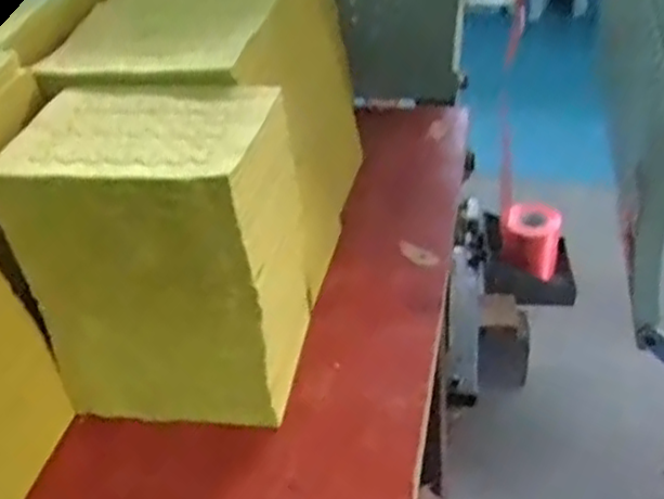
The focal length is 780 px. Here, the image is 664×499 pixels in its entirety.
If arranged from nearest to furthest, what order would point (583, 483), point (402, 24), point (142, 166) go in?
point (142, 166) < point (402, 24) < point (583, 483)

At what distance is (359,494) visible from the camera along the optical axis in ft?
1.66

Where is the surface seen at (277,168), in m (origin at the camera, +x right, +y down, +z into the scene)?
(-0.037, -0.055, 0.533)

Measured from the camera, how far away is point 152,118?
1.667 feet

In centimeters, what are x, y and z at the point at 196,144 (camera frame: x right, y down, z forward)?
(-8.3, -6.4, 47.7)

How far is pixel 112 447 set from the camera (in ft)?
1.88

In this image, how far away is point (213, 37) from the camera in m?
0.57

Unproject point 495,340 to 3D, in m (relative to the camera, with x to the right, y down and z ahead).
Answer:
(0.332, 0.184, 1.572)

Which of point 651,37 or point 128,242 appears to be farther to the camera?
point 651,37

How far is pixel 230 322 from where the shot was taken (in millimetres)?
507

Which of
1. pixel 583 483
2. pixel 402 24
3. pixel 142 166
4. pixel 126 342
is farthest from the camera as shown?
pixel 583 483

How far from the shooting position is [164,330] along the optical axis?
0.52 metres

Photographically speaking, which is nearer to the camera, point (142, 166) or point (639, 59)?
point (142, 166)

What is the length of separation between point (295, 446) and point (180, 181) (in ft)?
0.70

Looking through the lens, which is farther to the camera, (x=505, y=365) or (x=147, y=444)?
(x=505, y=365)

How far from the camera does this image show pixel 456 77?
954 millimetres

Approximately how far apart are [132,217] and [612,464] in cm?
129.1

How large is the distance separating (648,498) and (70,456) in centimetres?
124.1

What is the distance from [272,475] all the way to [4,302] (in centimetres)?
21.7

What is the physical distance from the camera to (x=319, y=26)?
69.7cm

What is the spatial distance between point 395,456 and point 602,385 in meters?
1.19

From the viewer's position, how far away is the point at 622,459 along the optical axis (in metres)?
1.49

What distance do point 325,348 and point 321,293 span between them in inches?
2.55
